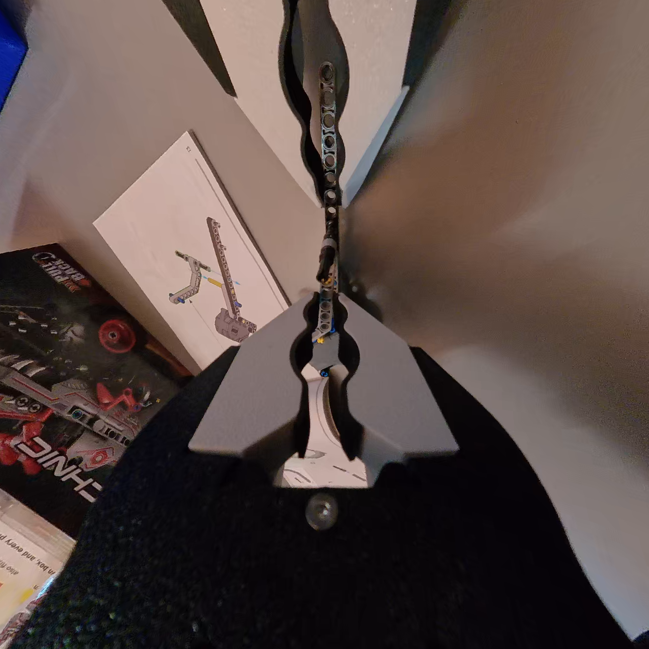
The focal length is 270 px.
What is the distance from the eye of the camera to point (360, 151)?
11.4cm

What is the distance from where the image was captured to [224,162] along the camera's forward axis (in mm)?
177

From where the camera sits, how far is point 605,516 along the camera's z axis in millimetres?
225

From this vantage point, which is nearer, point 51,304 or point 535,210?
point 535,210

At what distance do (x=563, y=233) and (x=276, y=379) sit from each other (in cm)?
16.8

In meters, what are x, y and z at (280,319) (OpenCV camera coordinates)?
(-0.018, -0.002, 0.112)

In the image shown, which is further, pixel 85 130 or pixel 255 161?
pixel 85 130

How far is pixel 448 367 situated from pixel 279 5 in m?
0.202

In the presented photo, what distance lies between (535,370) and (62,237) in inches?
15.70

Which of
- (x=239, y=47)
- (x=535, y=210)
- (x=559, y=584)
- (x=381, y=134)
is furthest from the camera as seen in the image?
(x=535, y=210)

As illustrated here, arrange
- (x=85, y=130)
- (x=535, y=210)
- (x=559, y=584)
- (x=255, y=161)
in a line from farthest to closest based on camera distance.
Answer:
(x=85, y=130)
(x=255, y=161)
(x=535, y=210)
(x=559, y=584)

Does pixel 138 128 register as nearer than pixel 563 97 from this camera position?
No

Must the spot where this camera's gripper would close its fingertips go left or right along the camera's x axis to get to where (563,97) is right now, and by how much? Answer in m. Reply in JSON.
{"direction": "right", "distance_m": 0.107}

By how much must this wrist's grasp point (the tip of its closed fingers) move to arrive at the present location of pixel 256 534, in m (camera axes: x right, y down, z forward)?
(-0.012, 0.051, -0.106)

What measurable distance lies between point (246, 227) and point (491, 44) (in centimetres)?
15.9

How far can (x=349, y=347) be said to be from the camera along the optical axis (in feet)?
0.328

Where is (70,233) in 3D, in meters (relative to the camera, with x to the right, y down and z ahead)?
(-0.225, -0.081, 0.241)

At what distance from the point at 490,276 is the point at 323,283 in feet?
0.340

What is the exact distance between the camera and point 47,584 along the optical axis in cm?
24.5

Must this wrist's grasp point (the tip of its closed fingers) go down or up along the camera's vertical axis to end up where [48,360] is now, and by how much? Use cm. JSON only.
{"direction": "down", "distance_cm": 4.2}

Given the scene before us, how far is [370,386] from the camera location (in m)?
0.081

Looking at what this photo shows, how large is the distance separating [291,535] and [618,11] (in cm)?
20.9

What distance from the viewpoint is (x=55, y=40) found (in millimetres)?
169

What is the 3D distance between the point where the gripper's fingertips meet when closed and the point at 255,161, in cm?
10.0

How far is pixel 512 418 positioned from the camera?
0.676 feet

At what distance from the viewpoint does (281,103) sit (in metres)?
0.102

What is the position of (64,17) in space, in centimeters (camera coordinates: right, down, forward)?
(-15.4, -18.3, 16.2)
